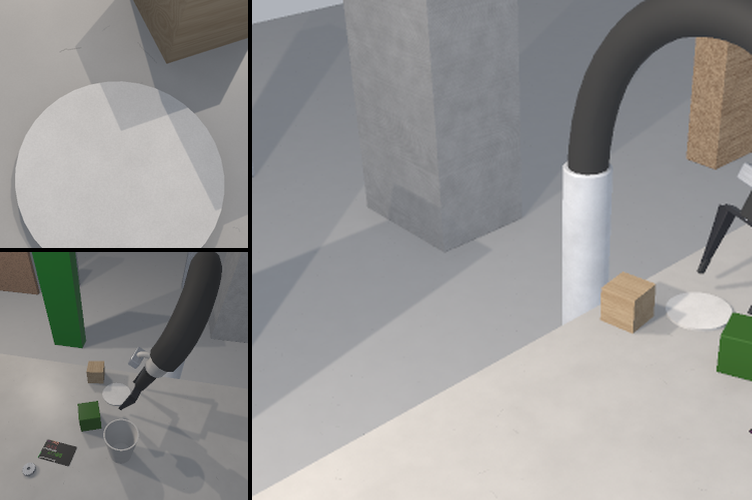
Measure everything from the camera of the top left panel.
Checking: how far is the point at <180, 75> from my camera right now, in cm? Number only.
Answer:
21.2
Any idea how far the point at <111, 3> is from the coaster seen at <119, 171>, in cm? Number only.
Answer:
9.5
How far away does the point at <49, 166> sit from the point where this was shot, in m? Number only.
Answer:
0.183
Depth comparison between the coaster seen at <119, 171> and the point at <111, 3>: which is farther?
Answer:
point at <111, 3>
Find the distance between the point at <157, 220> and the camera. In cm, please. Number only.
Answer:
17.7
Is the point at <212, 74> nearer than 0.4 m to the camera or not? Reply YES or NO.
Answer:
YES.
